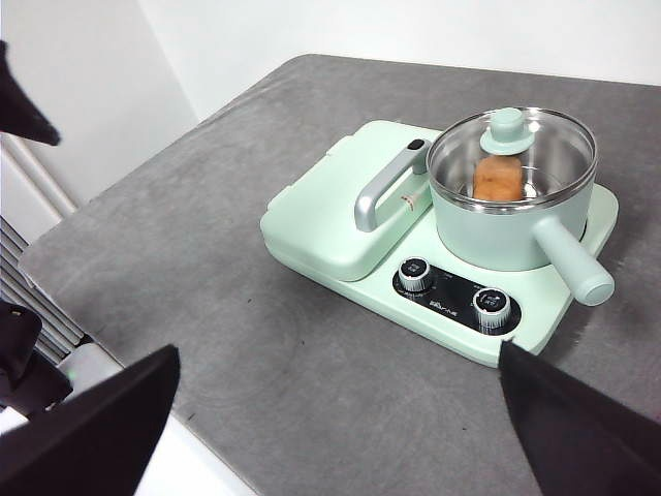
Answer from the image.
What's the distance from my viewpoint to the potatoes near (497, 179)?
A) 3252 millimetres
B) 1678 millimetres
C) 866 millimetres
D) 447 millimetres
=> D
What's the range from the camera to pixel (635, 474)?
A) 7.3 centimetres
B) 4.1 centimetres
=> A
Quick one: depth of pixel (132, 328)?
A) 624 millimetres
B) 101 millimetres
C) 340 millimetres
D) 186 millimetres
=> A
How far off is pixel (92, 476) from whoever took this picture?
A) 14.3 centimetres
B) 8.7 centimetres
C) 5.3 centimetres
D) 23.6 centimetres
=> B
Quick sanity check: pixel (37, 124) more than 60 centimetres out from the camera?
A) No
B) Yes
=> A
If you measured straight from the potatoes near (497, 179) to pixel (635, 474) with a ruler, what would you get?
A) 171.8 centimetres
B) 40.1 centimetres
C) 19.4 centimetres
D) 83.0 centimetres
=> B
